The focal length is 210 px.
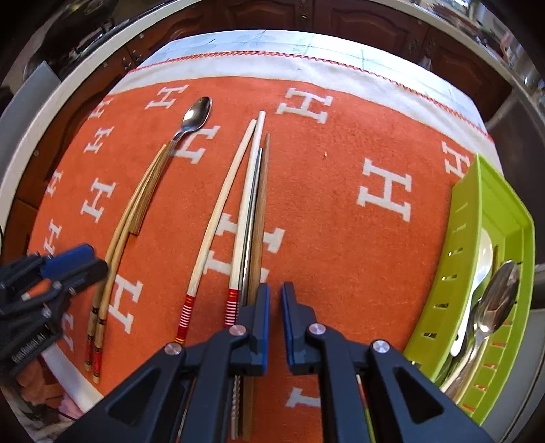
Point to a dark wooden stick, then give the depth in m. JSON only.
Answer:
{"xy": [261, 211], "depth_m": 0.140}

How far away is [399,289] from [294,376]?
0.09 meters

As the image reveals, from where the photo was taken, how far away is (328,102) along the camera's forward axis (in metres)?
0.17

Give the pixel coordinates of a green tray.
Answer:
[477,218]

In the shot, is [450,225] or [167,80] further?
[167,80]

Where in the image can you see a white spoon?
(480, 259)

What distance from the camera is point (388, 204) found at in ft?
0.45

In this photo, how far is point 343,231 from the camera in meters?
0.14

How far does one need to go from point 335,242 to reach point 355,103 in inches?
5.79

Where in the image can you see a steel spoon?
(501, 296)

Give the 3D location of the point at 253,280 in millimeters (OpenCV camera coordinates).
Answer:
(-12, 29, 128)

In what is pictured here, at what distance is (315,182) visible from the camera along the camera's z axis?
0.477 feet

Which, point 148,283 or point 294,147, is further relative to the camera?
point 294,147

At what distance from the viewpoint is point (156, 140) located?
0.17 metres

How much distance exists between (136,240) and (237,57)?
26.3 cm

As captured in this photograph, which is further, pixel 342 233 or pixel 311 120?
pixel 311 120

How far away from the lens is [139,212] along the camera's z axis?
0.14 metres

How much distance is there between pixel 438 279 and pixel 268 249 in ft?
0.42

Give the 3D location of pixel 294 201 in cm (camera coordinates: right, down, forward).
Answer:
(1.4, -2.3, 14.3)

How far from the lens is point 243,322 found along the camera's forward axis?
3.42 inches

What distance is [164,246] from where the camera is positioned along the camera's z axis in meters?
0.14
